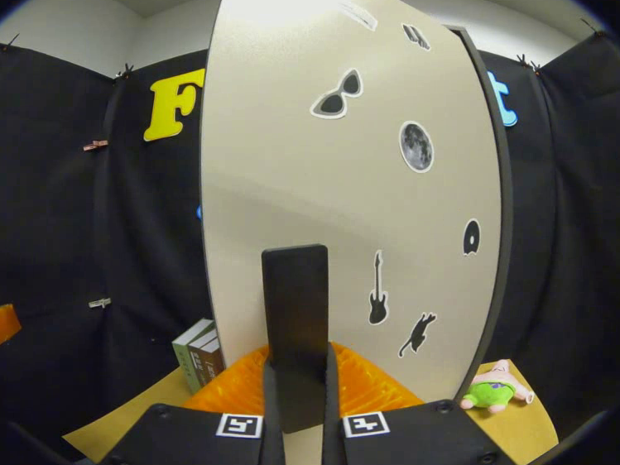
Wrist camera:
### Is it the case that the spot at pixel (293,76) is closer to the camera than the spot at pixel (456,307)? Answer yes or no.
yes

### the camera and the spot at pixel (481,332) more than 6 in apart? Answer yes or no.
yes

### which is deeper the spot at pixel (480,227) or the spot at pixel (305,337)
Answer in a sentence.
Between the spot at pixel (480,227) and the spot at pixel (305,337), the one lying at greater depth is the spot at pixel (480,227).

